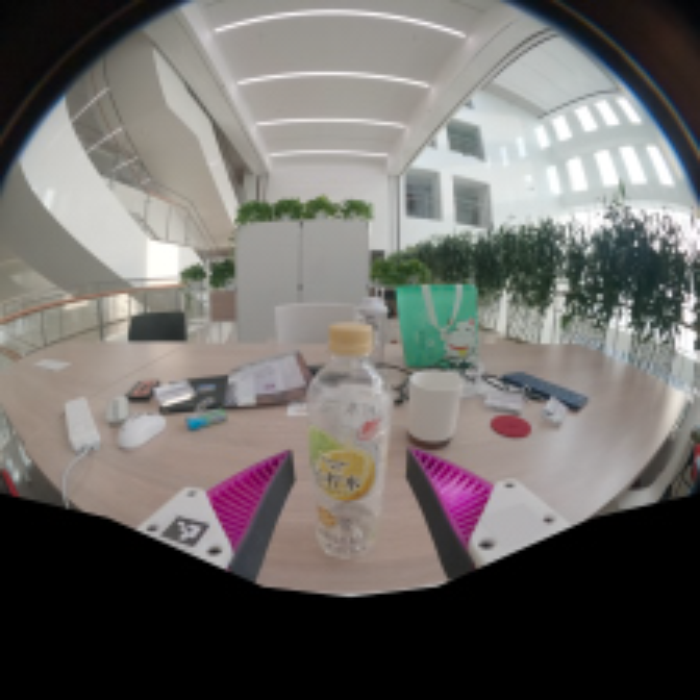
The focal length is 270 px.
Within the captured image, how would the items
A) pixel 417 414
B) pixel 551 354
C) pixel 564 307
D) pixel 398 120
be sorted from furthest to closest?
pixel 398 120 → pixel 564 307 → pixel 551 354 → pixel 417 414

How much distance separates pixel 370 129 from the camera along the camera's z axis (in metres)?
5.88

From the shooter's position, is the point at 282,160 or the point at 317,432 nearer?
the point at 317,432

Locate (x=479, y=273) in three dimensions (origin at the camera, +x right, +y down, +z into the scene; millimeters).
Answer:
(1908, -1111, 3613)

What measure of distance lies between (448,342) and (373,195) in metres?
8.78

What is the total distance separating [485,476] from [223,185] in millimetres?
7764

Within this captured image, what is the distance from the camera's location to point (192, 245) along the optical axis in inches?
194.43

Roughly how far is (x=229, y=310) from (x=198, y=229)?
3964 millimetres

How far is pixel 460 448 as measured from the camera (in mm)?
403

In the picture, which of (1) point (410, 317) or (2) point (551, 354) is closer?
(1) point (410, 317)

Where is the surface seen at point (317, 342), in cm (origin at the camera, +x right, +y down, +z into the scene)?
(-15.1, -3.0, 124.4)

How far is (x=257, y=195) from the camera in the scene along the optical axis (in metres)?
7.74

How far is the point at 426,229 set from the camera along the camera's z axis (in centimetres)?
790.0

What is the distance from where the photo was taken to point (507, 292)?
3.08 m

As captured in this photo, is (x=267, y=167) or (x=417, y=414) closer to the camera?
(x=417, y=414)

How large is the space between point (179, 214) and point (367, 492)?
6.29 m

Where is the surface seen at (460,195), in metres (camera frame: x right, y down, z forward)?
(3.370, -4.673, 6.881)

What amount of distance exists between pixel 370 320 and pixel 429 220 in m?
8.47

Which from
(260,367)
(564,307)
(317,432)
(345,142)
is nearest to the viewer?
(317,432)

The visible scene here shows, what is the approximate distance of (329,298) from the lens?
3.10 metres

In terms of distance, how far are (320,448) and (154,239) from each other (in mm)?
5217

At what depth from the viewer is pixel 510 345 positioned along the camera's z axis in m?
1.17

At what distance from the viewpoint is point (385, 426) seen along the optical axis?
18.4 cm
